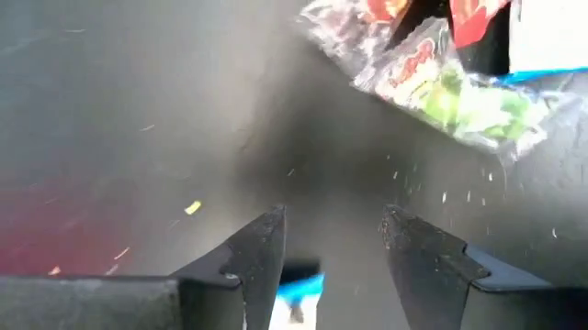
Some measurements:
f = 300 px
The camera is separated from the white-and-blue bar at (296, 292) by 5.4 inches.
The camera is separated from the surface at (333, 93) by 4.9 inches.
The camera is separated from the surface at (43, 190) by 5.1 inches.
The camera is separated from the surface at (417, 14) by 4.2 inches.
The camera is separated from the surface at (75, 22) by 4.6 inches.
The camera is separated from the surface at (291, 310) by 5.4 inches.
